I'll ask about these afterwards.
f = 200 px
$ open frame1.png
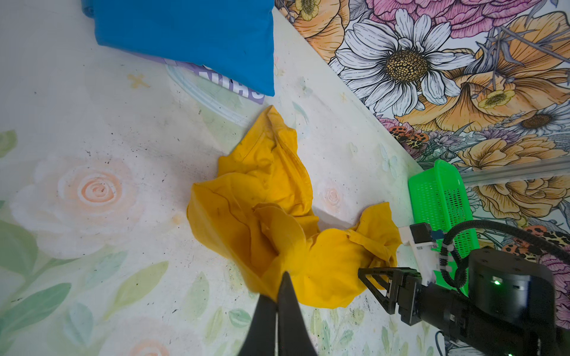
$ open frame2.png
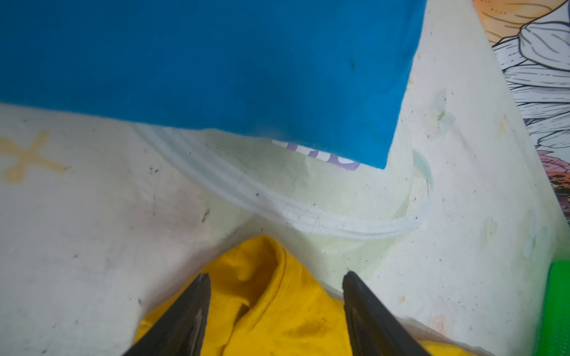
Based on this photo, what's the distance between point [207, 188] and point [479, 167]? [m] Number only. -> 0.333
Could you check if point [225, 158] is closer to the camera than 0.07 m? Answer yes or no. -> no
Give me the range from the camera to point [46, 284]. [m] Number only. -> 0.091
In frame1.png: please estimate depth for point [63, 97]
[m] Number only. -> 0.209
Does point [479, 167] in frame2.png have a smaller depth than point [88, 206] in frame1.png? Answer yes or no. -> no
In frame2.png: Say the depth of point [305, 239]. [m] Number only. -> 0.150
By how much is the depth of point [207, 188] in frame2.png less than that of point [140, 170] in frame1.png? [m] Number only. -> 0.117
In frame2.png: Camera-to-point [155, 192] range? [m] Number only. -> 0.107
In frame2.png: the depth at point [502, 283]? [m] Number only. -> 0.310
